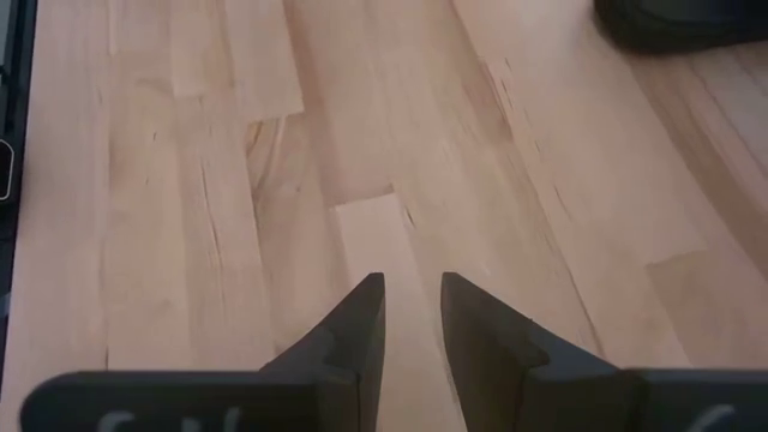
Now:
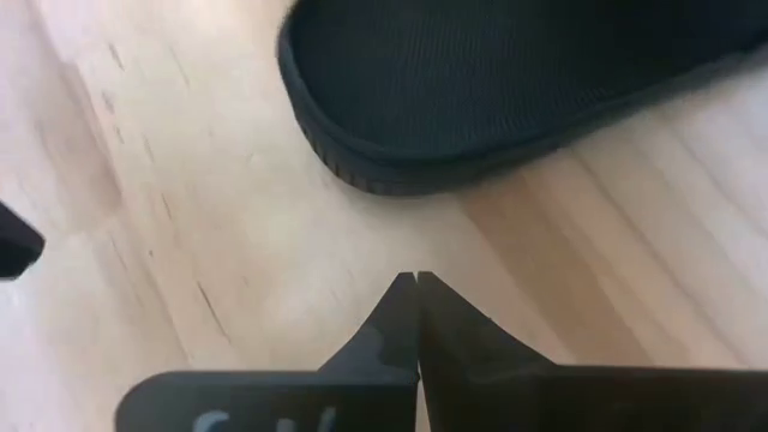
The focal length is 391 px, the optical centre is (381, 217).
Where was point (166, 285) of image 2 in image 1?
[540, 178]
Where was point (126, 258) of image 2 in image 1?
[518, 160]
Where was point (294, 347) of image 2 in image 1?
[611, 226]
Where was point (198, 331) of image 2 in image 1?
[558, 205]
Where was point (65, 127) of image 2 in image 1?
[482, 87]
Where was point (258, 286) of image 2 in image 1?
[592, 191]
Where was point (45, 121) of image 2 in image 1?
[470, 81]
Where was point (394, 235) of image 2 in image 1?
[668, 186]
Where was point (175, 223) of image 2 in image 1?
[546, 150]
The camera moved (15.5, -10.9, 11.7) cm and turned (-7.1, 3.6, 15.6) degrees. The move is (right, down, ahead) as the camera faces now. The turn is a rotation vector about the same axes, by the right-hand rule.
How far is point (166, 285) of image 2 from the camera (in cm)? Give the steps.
Same point in image 1: (540, 178)
Lens distortion: small
Corrected for the turn = (540, 178) rotated by (7.1, -3.6, -15.6) degrees = (493, 92)
Parallax in x = 493 - 166 = 327 px
Pixels from centre = 493 - 381 = 112 px
Depth = (focal length × move right - pixels from centre × move ahead) / parallax = (391 × 15.5 - 112 × 11.7) / 327 = (6060.5 - 1310.4) / 327 = 4750.1 / 327 = 14.5 cm
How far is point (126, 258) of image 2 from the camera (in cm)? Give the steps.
Same point in image 1: (518, 160)
Lens distortion: small
Corrected for the turn = (518, 160) rotated by (7.1, -3.6, -15.6) degrees = (468, 79)
Parallax in x = 468 - 126 = 342 px
Pixels from centre = 468 - 381 = 87 px
Depth = (focal length × move right - pixels from centre × move ahead) / parallax = (391 × 15.5 - 87 × 11.7) / 342 = (6060.5 - 1017.9) / 342 = 5042.6 / 342 = 14.7 cm
